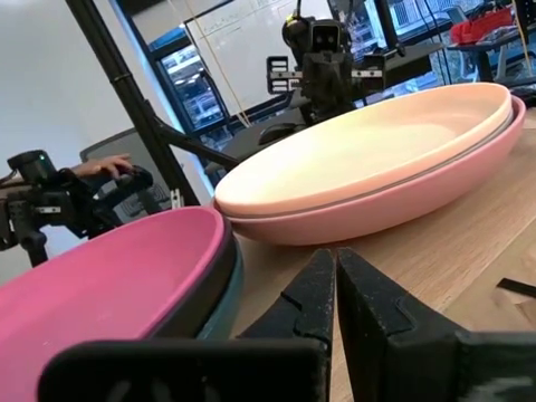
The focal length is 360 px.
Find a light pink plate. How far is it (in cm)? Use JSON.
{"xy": [357, 152], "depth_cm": 27.5}
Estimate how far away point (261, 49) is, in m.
3.094
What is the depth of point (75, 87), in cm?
259.0
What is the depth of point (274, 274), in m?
0.206
